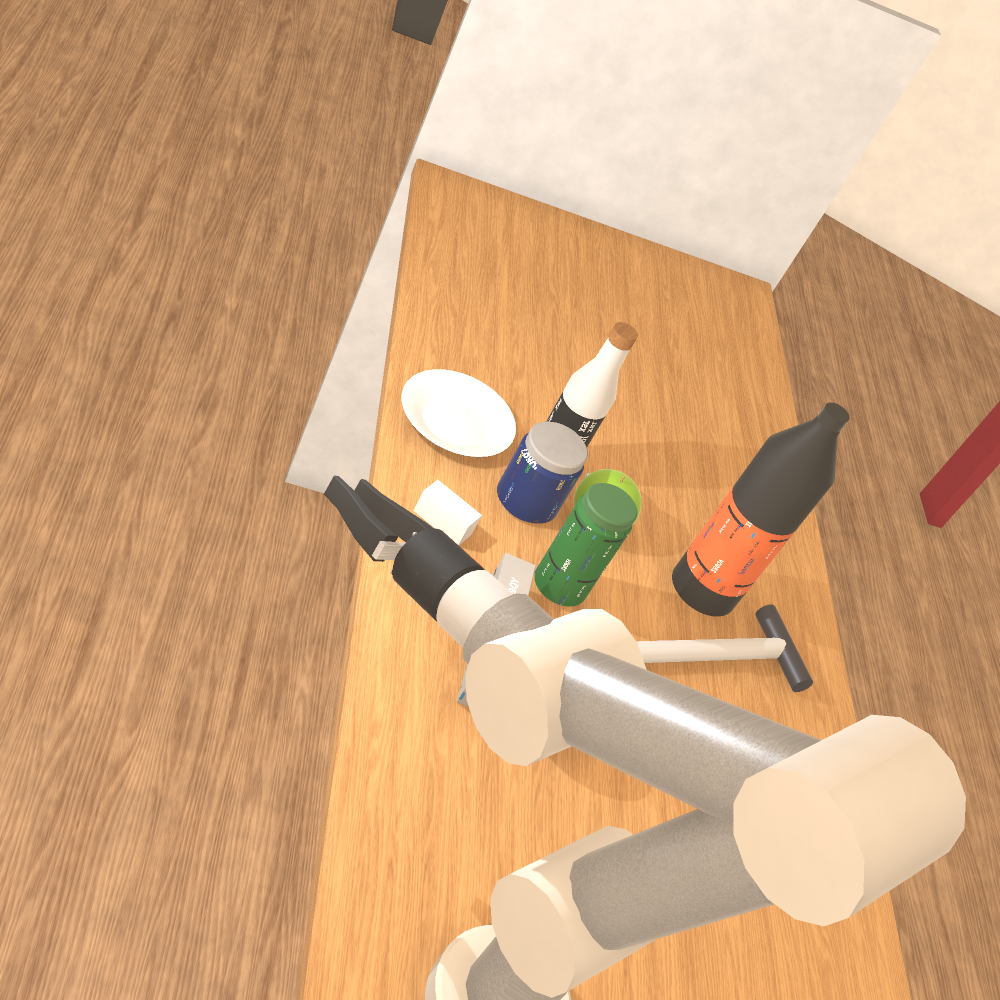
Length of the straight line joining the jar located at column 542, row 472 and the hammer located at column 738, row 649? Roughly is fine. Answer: My estimate is 31 centimetres.
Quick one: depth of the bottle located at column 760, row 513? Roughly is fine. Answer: About 151 centimetres from the camera.
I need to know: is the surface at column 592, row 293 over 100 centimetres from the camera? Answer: yes
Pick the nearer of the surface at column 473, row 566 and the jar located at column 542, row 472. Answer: I'd say the surface at column 473, row 566.
